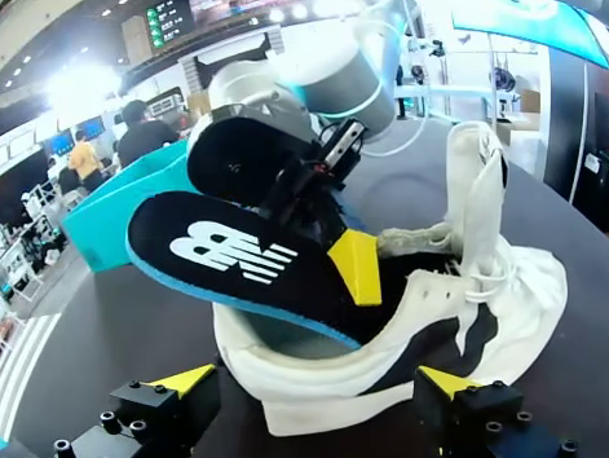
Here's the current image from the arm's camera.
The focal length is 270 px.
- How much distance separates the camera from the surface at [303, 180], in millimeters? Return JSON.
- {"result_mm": 181}
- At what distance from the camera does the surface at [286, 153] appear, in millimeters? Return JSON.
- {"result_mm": 188}
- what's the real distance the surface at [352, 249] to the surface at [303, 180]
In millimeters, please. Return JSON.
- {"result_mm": 63}
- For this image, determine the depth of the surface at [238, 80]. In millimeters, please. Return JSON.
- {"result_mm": 267}
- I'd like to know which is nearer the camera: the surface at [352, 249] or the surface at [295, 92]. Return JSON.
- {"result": "surface at [352, 249]"}
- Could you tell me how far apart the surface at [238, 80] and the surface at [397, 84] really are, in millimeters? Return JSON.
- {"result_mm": 3101}
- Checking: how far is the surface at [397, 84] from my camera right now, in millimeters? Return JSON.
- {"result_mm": 2724}
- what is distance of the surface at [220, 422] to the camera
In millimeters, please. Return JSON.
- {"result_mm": 173}
